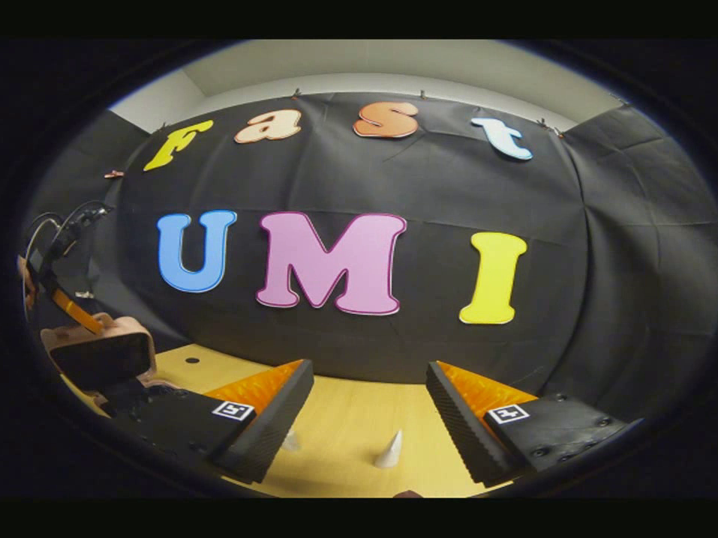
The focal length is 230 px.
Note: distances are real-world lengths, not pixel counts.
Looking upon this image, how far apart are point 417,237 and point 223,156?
749mm

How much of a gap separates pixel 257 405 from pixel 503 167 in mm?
793

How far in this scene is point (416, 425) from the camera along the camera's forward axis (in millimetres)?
418

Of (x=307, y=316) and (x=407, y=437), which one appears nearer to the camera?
(x=407, y=437)

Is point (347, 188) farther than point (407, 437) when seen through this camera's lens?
Yes

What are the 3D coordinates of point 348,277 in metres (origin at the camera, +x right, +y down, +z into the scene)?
(-0.027, 0.025, 0.580)

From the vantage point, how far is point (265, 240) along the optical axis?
0.593 meters

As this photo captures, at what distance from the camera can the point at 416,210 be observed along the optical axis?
1.820 ft

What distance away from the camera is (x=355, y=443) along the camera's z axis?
349mm

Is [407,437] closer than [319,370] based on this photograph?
Yes

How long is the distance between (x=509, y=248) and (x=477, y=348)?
0.346 m

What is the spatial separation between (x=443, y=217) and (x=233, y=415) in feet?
1.965

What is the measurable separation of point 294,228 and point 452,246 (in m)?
0.417

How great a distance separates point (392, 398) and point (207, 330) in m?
0.684

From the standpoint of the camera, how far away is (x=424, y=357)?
585mm

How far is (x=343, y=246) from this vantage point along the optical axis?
57.4cm

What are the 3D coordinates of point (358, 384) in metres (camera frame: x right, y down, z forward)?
(-0.006, 0.415, 0.635)

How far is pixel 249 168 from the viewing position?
0.585 m

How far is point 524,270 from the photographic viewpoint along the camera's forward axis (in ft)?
1.732

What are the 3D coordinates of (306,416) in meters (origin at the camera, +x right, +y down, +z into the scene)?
(-0.143, 0.425, 0.447)

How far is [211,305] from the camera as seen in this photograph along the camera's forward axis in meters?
0.631
